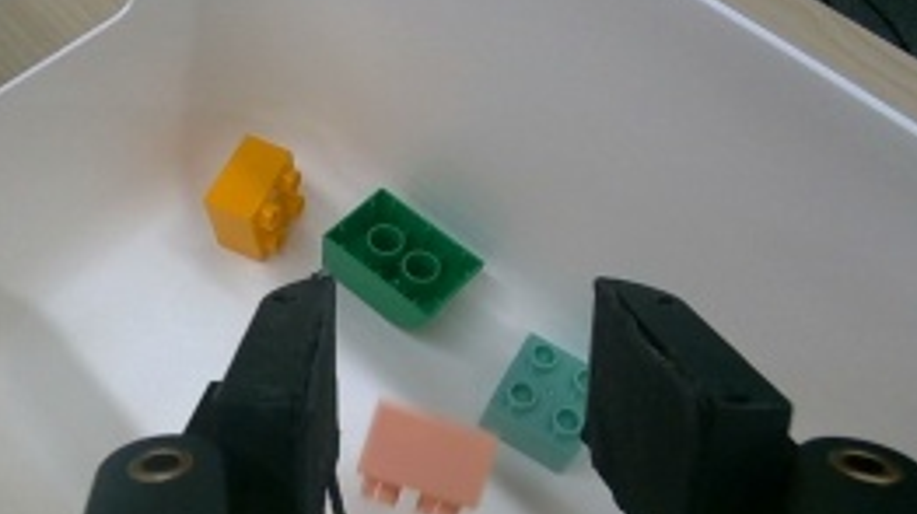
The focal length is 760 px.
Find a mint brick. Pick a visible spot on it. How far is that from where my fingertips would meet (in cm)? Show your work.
Where the fingertips would meet: at (457, 330), depth ≈ 11.2 cm
Mint brick: at (540, 393), depth ≈ 24.2 cm
Forward = object depth − fingertip depth = 24.2 − 11.2 = 13.0 cm
Right of the fingertips ≈ 3.7 cm
Down from the fingertips ≈ 2.8 cm
Straight-line distance = √(forward² + right² + down²) = √(13.0² + 3.7² + 2.8²) = 13.8 cm
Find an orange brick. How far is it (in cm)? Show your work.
Position in the image: (257, 190)
Edges: (229, 250), (281, 147)
Size in pixels = √((281 − 229)² + (250 − 147)²) = 115 px
True size ≈ 4.2 cm
Distance = focal length × true size / size in pixels = 760 × 4.2 / 115 = 27.8 cm
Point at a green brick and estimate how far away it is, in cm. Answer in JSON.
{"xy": [404, 260], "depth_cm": 25.9}
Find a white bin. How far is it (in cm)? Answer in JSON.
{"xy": [747, 152], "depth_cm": 16.9}
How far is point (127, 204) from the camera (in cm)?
27.7
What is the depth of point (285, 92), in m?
0.28
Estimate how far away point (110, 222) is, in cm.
27.5
